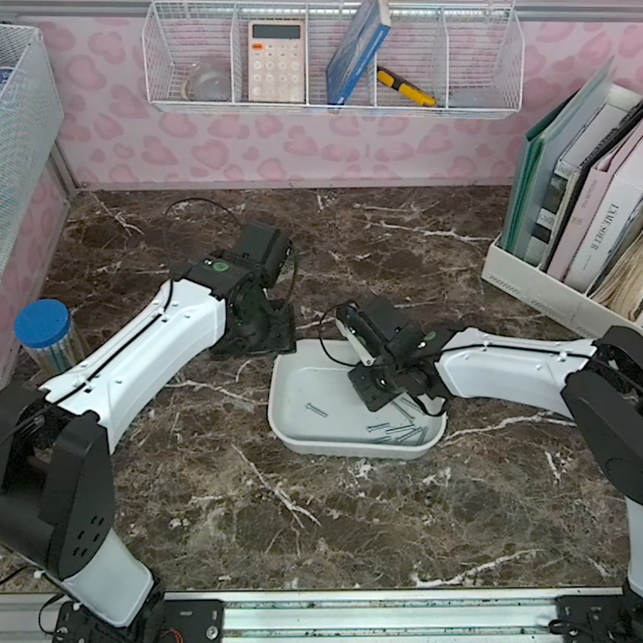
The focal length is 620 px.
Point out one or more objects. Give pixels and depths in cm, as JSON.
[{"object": "green folder", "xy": [544, 145], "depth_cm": 84.7}, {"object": "clear tape roll", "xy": [203, 86], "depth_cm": 95.6}, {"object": "blue book", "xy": [372, 22], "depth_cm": 88.3}, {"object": "blue lid clear jar", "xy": [42, 326], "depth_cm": 79.4}, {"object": "yellow utility knife", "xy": [386, 78], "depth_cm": 100.5}, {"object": "pink white book", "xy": [630, 167], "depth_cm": 88.7}]
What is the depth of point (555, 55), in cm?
106.4
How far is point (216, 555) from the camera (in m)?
0.811
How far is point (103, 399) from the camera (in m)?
0.476
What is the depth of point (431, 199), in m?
1.211
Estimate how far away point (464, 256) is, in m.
1.118
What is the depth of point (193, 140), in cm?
120.6
